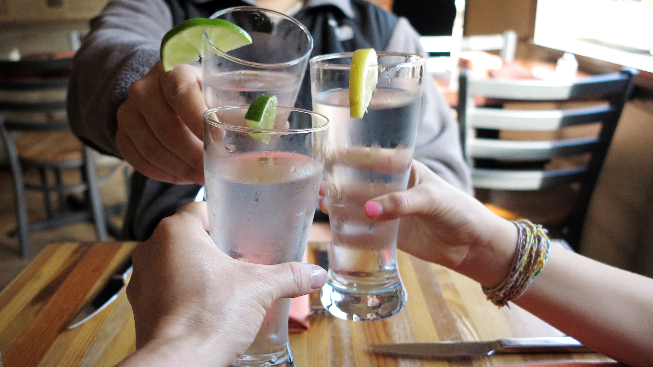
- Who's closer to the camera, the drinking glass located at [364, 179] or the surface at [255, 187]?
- the surface at [255, 187]
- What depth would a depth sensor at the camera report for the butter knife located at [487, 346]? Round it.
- 39 cm
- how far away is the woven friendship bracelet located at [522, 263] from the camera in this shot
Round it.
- 42 cm
